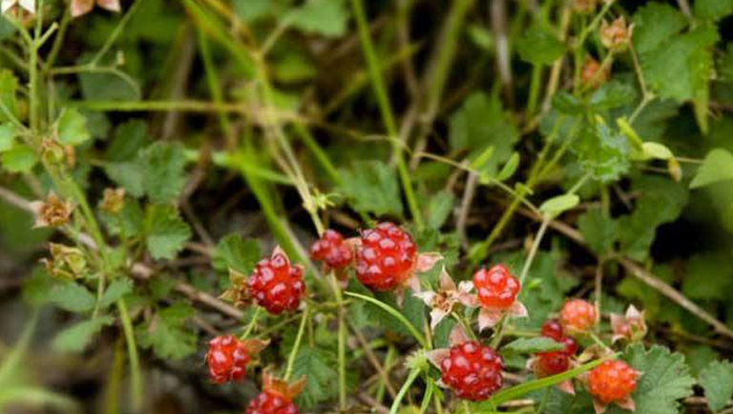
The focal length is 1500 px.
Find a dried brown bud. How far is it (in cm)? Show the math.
Location: (65, 262)
Endpoints: (42, 259), (86, 268)
Size in the image = sqrt((86 - 42)^2 + (268 - 259)^2) = 45 px
Real size: about 1.1 cm
Depth = focal length * real size / size in the image = 1500 * 1.1 / 45 = 36.7 cm
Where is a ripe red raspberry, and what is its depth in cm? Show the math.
Location: (385, 257)
Endpoints: (373, 290), (396, 226)
Size in the image = sqrt((396 - 373)^2 + (290 - 226)^2) = 68 px
Real size: about 1.5 cm
Depth = focal length * real size / size in the image = 1500 * 1.5 / 68 = 33.1 cm
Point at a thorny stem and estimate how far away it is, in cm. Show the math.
Location: (296, 345)
Endpoints: (285, 381), (307, 307)
Size in the image = sqrt((307 - 285)^2 + (381 - 307)^2) = 77 px
Real size: about 1.7 cm
Depth = focal length * real size / size in the image = 1500 * 1.7 / 77 = 33.1 cm
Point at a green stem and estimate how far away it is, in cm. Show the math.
Location: (132, 357)
Endpoints: (122, 299), (139, 411)
Size in the image = sqrt((139 - 122)^2 + (411 - 299)^2) = 113 px
Real size: about 2.8 cm
Depth = focal length * real size / size in the image = 1500 * 2.8 / 113 = 37.2 cm
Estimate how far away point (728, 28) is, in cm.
40.4
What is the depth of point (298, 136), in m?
0.461
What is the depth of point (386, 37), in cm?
48.7
